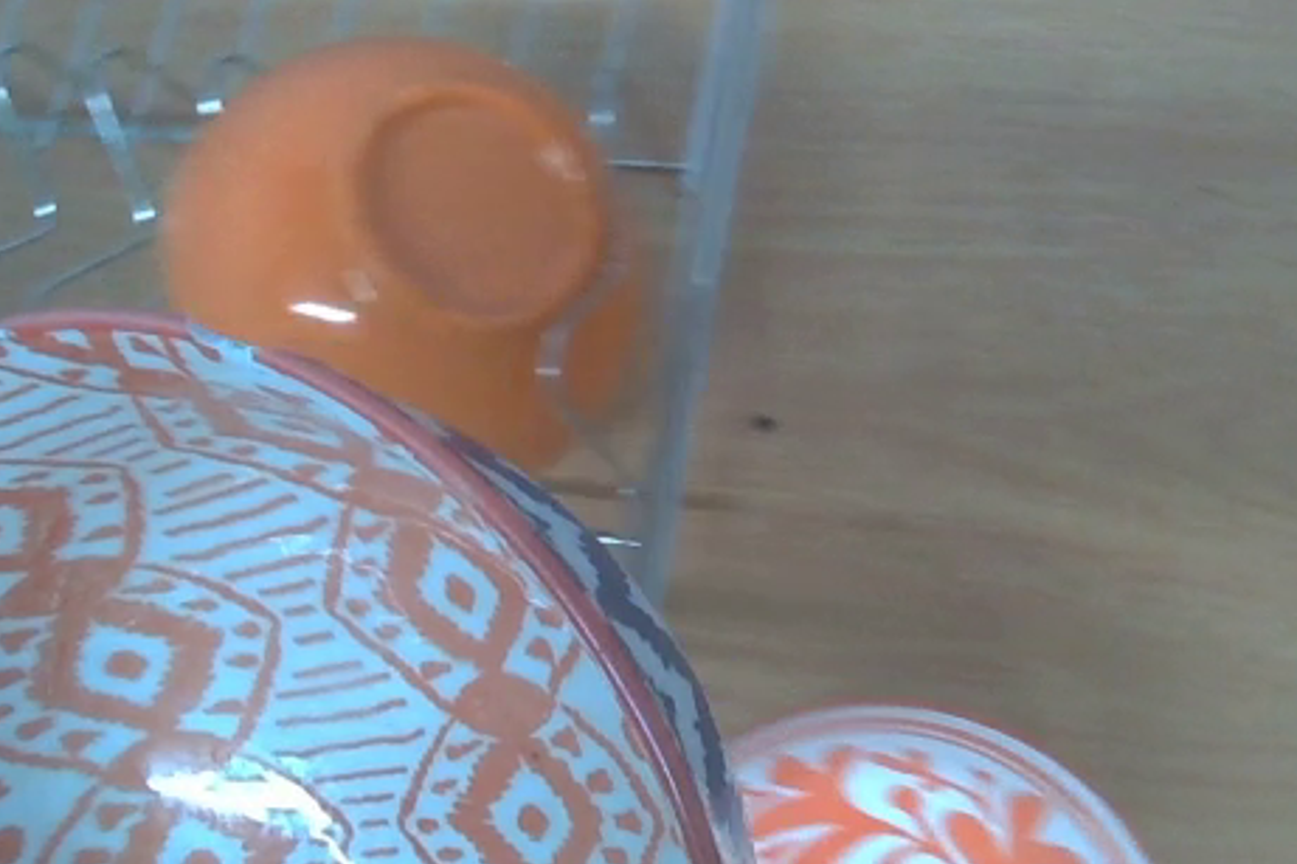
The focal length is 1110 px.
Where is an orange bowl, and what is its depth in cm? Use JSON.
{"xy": [398, 218], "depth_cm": 22.5}
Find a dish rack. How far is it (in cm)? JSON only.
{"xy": [35, 49], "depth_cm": 38.6}
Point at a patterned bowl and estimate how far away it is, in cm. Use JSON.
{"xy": [271, 761], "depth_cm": 14.4}
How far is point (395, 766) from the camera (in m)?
0.143
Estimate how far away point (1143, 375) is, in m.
0.308
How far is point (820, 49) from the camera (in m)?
0.343
